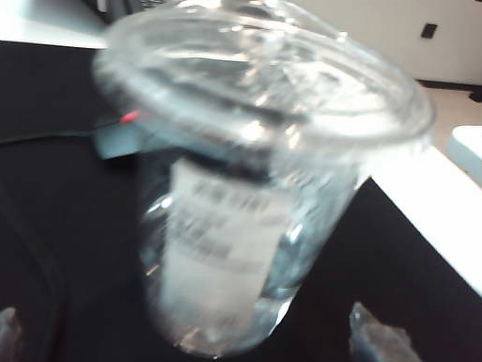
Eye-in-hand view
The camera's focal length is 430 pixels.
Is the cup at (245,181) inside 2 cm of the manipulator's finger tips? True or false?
false
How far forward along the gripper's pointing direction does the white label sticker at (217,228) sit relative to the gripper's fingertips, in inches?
1.1
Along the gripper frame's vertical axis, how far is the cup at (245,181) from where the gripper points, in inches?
0.9 up
